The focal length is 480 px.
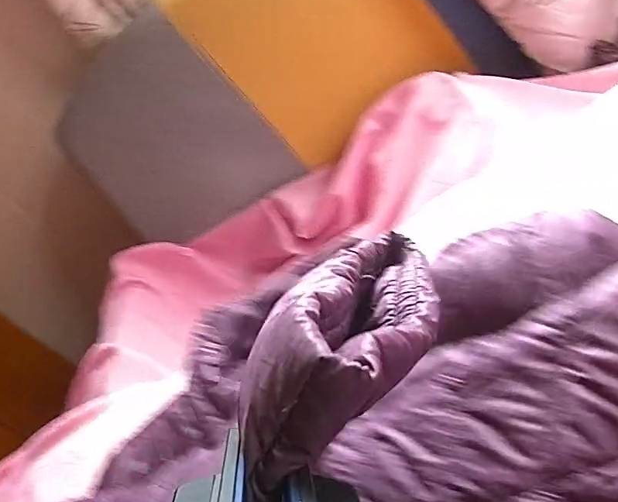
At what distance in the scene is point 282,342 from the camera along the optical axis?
0.095m

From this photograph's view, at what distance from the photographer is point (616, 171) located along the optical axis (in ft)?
0.895

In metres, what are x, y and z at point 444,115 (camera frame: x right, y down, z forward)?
(0.226, -0.229, 0.767)

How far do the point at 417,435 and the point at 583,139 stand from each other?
253 millimetres

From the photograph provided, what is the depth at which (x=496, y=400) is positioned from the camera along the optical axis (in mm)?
197

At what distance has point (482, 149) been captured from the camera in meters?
0.684

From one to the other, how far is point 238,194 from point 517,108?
566mm

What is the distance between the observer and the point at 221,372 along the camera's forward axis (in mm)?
348

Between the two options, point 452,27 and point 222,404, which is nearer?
point 222,404

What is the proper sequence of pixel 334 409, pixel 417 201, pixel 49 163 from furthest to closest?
pixel 49 163
pixel 417 201
pixel 334 409

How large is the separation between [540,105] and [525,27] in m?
0.192

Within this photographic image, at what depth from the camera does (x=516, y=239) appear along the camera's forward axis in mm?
245

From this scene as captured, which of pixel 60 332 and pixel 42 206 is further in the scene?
pixel 60 332

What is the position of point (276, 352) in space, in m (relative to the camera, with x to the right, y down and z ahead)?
(-0.006, 0.020, 0.094)

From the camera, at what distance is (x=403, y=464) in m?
0.203

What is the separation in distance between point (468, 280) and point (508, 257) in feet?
0.083

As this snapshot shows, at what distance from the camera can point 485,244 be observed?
0.257 meters

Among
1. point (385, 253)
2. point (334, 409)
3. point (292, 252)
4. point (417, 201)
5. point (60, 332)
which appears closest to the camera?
point (334, 409)

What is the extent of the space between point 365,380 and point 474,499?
0.434 ft

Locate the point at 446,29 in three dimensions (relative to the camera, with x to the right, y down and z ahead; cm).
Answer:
(27.1, -43.5, 84.4)

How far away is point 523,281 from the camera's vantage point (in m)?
0.230

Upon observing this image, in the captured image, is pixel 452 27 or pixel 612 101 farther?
pixel 452 27

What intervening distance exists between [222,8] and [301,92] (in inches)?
9.18
